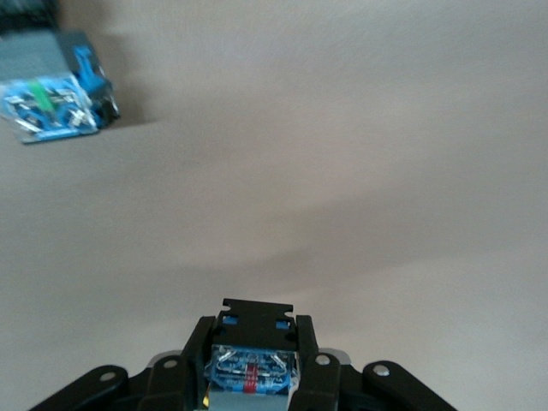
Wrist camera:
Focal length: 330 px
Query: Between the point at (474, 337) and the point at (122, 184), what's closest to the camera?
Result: the point at (122, 184)
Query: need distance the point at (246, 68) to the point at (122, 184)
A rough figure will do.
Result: around 0.09 meters
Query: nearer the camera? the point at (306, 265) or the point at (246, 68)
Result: the point at (246, 68)
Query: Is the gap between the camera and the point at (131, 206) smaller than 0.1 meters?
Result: no
